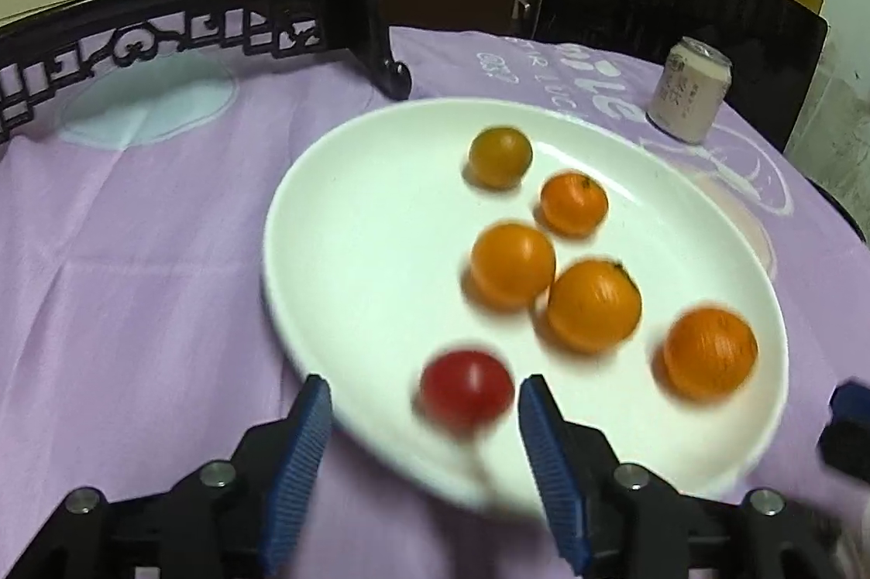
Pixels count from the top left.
How do I get the red tomato near (467, 385) to the location of the purple cloth near (84, 332)? Answer in camera directions: left/right, up/down, forward/back. [millimetres] Answer: 163 mm left, 9 mm up, 20 mm forward
The white oval plate near (376, 220) is where the purple cloth near (84, 332) has to end up. Which way does it move, left or right? Answer: right
Benchmarked against the white oval plate near (376, 220), is the red tomato near (467, 385) farther or closer from the viewer's standpoint? Answer: closer
With respect to the picture, does the white oval plate near (376, 220) head down or up to reach the purple cloth near (84, 332)? Answer: down
Is the width of the red tomato near (467, 385) larger than 50 mm? Answer yes or no. Answer: no
